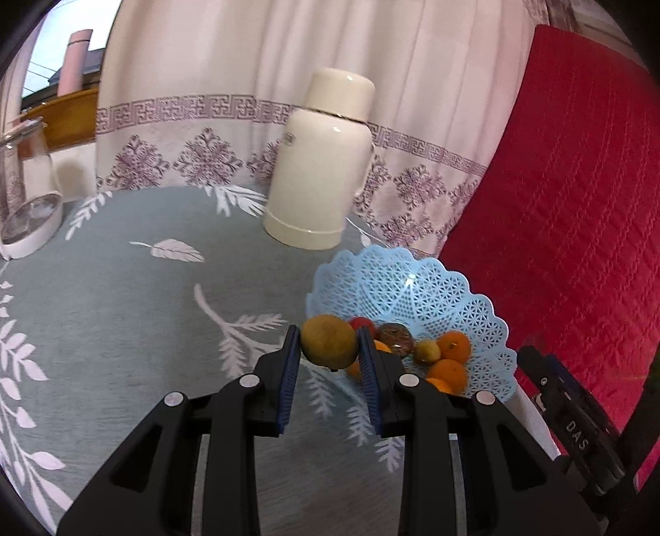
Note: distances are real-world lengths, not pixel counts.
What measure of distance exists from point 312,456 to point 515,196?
42.46 inches

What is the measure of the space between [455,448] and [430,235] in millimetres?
869

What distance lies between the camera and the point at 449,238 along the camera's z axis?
105.2 centimetres

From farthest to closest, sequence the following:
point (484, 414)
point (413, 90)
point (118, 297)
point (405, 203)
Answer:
1. point (405, 203)
2. point (413, 90)
3. point (118, 297)
4. point (484, 414)

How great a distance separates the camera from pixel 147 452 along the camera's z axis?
4.4cm

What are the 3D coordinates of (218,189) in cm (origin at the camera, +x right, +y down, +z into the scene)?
(-19.5, -14.5, 40.8)

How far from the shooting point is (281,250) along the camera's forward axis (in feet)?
1.091

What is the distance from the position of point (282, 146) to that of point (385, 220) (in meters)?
0.540

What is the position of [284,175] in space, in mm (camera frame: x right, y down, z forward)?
(-56, -124, 311)

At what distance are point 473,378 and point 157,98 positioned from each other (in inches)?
25.31

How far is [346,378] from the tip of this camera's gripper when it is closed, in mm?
92

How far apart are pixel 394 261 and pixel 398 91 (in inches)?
17.09

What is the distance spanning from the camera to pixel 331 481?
127 mm

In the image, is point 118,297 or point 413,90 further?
point 413,90

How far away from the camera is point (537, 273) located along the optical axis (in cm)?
69.9

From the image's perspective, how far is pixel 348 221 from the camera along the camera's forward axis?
45.5 cm

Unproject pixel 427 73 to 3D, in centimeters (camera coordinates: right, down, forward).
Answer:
(27.6, -54.6, 50.5)

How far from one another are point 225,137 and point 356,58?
0.347 meters

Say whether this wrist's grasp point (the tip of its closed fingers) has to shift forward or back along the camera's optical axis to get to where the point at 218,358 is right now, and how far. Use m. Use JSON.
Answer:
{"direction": "forward", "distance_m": 0.054}

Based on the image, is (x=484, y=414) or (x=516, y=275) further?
(x=516, y=275)

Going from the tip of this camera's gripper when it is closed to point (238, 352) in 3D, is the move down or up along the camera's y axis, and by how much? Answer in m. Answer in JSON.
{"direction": "down", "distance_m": 0.034}

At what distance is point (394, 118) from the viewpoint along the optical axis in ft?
1.618

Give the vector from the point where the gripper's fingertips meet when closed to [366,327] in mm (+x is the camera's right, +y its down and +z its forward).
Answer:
(19, -7, -12)

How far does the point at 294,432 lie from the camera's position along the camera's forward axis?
0.154 metres

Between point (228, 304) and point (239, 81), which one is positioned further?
point (239, 81)

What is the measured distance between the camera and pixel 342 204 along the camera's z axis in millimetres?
340

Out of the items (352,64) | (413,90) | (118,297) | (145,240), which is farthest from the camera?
(413,90)
